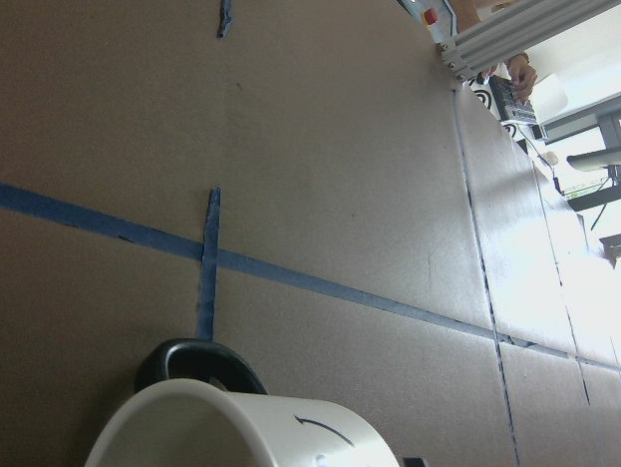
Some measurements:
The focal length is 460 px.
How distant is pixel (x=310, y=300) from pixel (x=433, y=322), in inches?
6.6

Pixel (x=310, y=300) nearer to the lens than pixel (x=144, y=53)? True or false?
False.

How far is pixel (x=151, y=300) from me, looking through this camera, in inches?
8.2

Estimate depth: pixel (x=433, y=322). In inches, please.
16.3

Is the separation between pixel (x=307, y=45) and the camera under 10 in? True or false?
False.

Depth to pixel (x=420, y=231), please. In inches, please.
17.4

